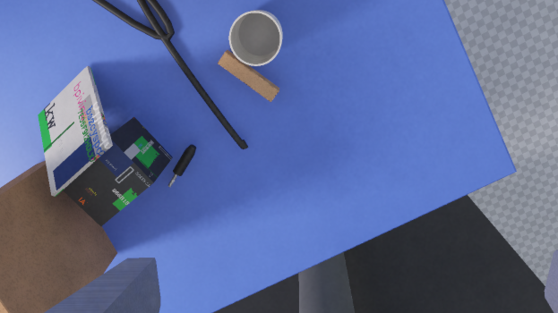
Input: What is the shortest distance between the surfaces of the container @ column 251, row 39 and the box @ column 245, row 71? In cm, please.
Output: 0.9 cm
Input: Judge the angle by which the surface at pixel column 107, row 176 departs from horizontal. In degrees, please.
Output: 0°
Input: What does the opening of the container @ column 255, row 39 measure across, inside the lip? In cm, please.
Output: 3.9 cm
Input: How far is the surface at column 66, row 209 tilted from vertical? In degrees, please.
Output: 0°
